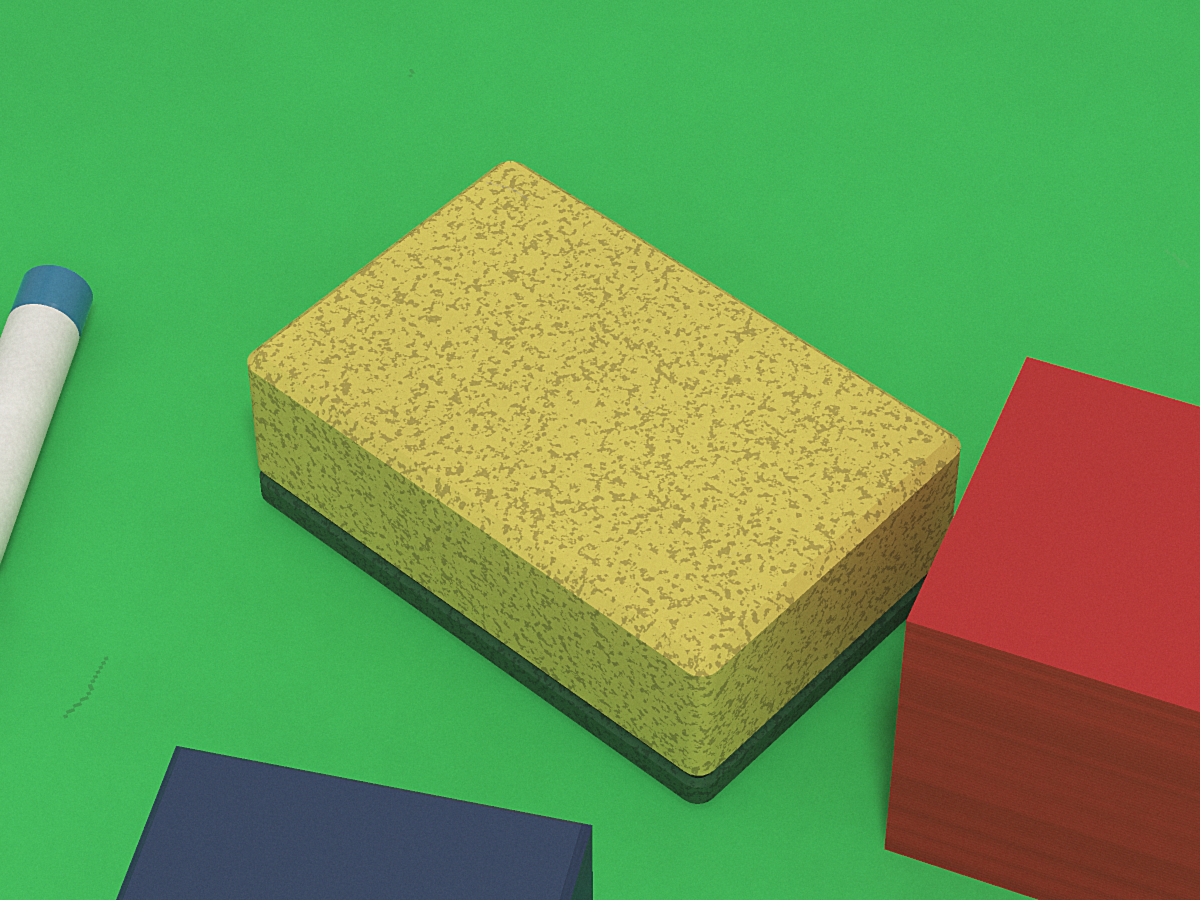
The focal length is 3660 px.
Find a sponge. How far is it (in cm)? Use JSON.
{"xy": [604, 474], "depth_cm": 54.3}
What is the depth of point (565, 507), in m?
0.538
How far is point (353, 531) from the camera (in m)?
0.567
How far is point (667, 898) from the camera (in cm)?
53.3
